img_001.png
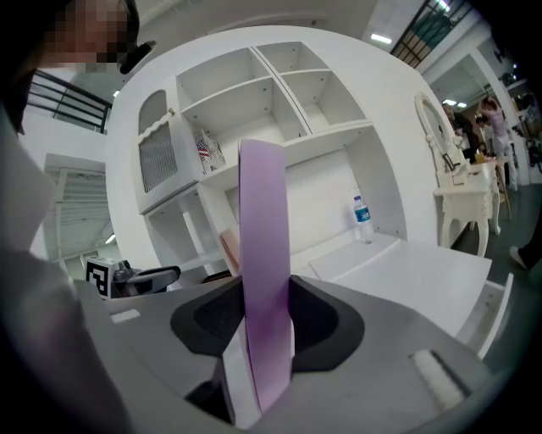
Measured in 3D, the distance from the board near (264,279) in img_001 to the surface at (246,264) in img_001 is 18 mm.
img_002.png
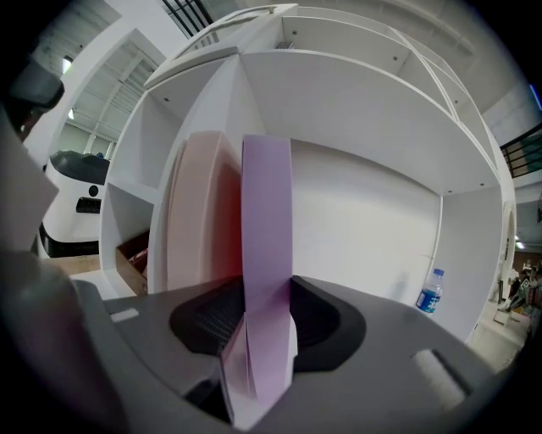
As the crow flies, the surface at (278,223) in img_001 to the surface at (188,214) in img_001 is 687 mm.
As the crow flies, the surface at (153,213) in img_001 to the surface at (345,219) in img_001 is 887 mm.
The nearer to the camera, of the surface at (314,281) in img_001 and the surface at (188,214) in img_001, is the surface at (314,281) in img_001.
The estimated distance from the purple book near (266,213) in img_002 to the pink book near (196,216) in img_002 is 57 mm.
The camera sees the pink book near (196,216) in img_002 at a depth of 95 mm.
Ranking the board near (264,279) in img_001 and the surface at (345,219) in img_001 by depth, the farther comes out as the surface at (345,219) in img_001.
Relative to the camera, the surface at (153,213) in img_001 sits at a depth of 382 mm.
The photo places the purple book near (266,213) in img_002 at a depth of 96 mm.
